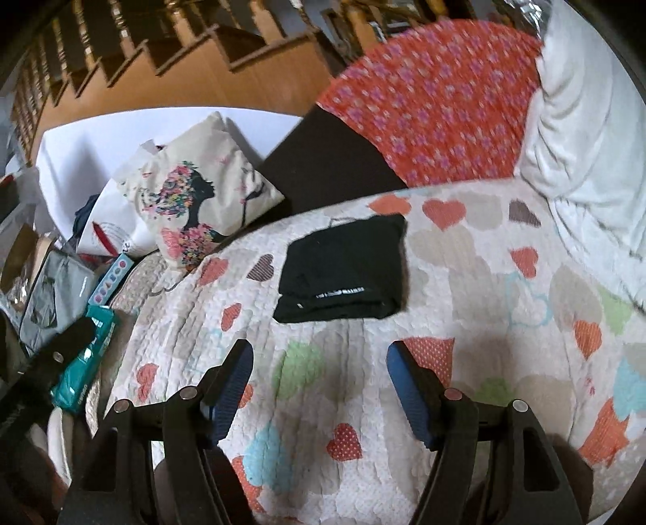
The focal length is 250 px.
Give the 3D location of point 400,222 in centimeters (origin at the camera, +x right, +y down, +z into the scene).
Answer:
(14.4, -9.9, 41.6)

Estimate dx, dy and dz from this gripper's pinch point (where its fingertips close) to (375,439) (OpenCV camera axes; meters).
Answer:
(0.060, 0.139, 0.095)

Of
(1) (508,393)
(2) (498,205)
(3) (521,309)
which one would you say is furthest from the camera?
(2) (498,205)

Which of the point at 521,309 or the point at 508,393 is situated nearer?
the point at 508,393

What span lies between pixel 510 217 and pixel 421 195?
0.679 feet

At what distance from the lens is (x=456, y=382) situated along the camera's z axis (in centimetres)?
23.6

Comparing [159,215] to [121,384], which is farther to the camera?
[159,215]

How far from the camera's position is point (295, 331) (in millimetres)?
383

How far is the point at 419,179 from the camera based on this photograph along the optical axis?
54.8cm

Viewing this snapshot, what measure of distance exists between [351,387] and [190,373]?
0.308 metres

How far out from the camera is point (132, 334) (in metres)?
0.490

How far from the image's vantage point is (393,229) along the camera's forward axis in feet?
1.252

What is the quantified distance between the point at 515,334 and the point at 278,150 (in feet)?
2.064

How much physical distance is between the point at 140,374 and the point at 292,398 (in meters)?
0.385

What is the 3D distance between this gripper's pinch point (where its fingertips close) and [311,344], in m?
0.230

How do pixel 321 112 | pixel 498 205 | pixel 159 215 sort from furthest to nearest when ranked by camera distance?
1. pixel 159 215
2. pixel 321 112
3. pixel 498 205

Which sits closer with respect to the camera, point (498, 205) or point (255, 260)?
point (498, 205)

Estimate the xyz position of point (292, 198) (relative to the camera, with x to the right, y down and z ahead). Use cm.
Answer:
(-7.2, -22.0, 65.7)

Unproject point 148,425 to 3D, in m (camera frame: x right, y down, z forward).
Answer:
(-0.060, 0.051, 0.060)

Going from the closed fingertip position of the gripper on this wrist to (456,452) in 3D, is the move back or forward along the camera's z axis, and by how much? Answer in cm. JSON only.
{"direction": "back", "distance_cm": 8.2}

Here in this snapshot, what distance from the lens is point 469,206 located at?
0.412 m

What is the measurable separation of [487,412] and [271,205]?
65.1 centimetres

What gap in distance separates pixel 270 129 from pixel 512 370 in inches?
31.56

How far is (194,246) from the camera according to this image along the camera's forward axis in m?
0.596

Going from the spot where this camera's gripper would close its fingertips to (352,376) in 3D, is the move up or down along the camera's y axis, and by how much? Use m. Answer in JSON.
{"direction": "down", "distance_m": 0.084}

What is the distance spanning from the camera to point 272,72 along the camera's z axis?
511 millimetres

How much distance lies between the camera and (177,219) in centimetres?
56.2
